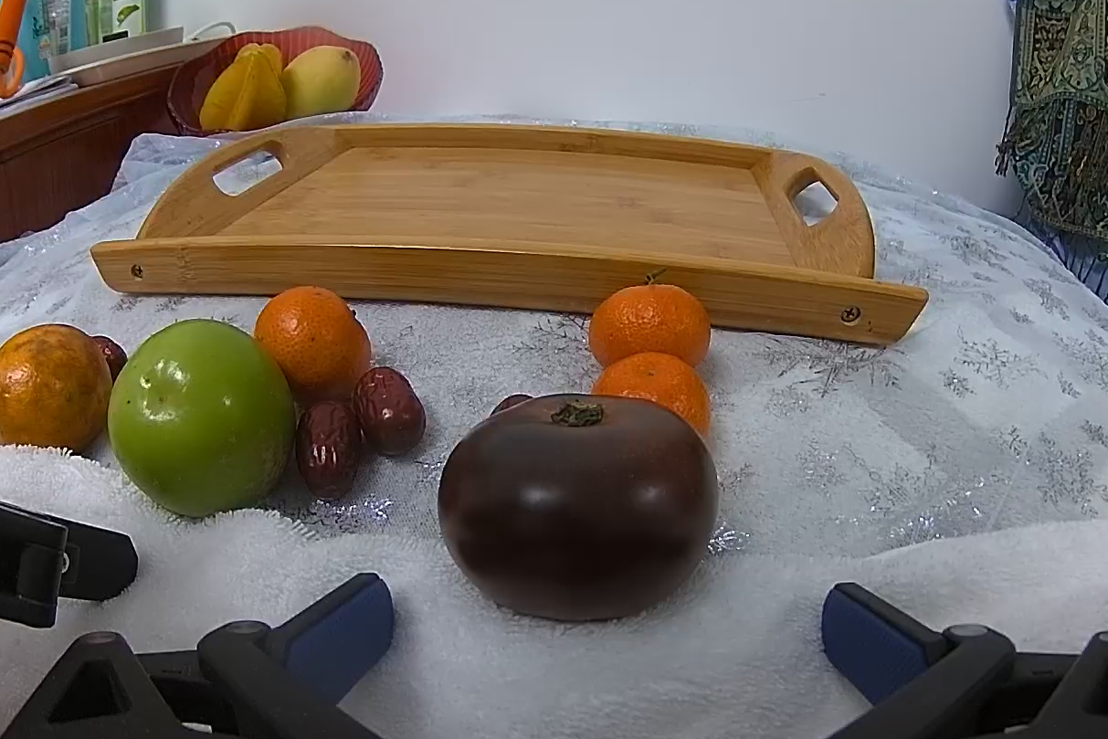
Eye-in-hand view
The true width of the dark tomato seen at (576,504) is 6 centimetres.
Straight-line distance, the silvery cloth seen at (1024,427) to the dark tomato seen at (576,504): 20 centimetres.
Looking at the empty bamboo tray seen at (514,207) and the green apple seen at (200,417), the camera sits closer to the green apple.
